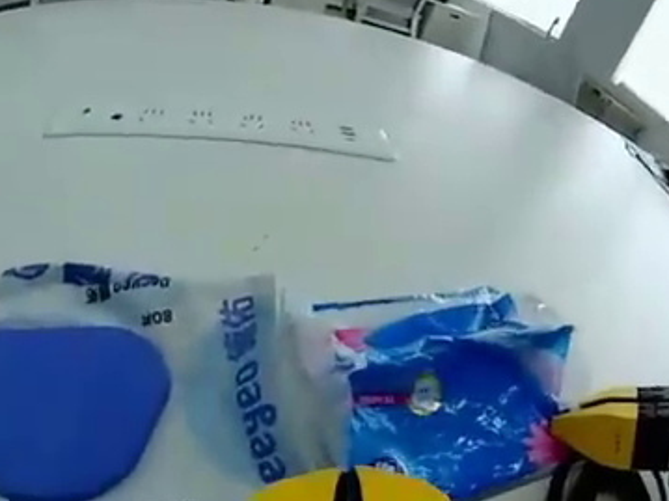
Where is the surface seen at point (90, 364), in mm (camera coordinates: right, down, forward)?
(-96, 42, 128)

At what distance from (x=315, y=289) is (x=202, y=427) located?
96mm

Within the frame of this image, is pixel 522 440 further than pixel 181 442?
Yes

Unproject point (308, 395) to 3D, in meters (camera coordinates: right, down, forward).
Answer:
(-0.009, 0.050, 0.130)

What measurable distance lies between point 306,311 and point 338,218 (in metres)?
0.079

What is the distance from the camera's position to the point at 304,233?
0.761 ft

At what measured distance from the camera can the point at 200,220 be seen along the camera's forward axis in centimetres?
21.7

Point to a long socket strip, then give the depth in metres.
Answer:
(215, 131), 0.288 metres

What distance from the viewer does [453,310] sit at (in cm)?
20.4

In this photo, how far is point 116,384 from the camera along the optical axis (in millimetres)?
127

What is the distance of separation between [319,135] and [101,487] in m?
0.294

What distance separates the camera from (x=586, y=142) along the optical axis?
2.247 feet

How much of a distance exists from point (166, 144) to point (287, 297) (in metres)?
0.157

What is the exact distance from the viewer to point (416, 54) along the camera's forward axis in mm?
673

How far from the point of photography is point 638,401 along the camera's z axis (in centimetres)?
13.6

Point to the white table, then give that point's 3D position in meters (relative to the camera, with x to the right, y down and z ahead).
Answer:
(299, 226), at (-0.021, -0.015, 0.235)

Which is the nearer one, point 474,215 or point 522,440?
point 522,440

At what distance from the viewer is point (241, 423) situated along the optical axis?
0.129 m

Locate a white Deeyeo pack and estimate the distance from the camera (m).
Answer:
(47, 412), 0.109 m

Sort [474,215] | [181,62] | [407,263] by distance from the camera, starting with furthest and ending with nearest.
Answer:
1. [181,62]
2. [474,215]
3. [407,263]

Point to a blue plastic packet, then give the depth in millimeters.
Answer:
(440,384), 161 millimeters
